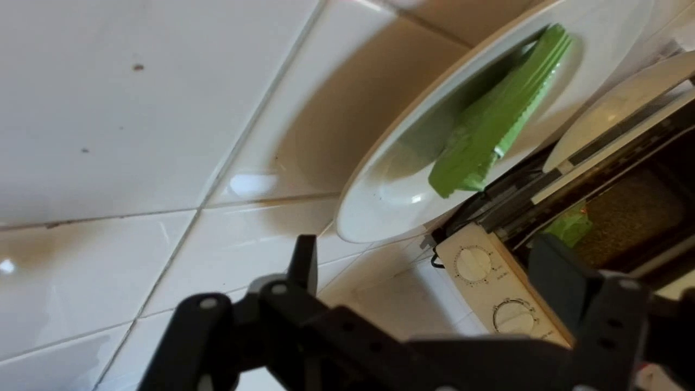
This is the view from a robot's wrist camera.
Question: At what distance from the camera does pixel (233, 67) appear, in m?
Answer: 0.123

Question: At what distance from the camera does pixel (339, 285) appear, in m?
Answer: 0.468

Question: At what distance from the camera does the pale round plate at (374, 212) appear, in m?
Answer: 0.258

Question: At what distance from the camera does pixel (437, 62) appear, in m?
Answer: 0.183

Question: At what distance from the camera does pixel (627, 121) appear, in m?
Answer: 0.305

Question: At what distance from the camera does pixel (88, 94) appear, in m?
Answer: 0.105

